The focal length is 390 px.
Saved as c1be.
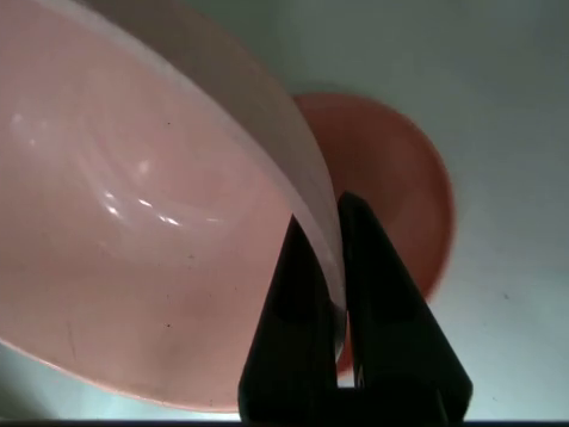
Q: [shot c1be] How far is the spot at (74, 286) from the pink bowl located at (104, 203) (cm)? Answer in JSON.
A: {"result_cm": 3.7}
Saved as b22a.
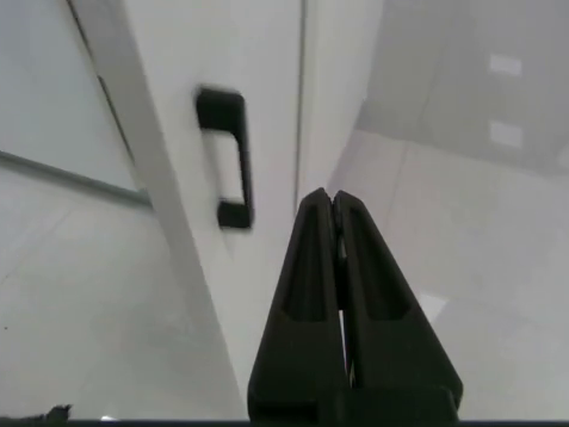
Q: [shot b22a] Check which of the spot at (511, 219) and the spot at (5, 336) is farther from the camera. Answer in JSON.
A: {"result": "spot at (511, 219)"}
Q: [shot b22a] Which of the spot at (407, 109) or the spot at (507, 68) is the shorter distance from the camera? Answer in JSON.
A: {"result": "spot at (507, 68)"}
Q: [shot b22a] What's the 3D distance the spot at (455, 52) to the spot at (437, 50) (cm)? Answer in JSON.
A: {"result_cm": 4.8}
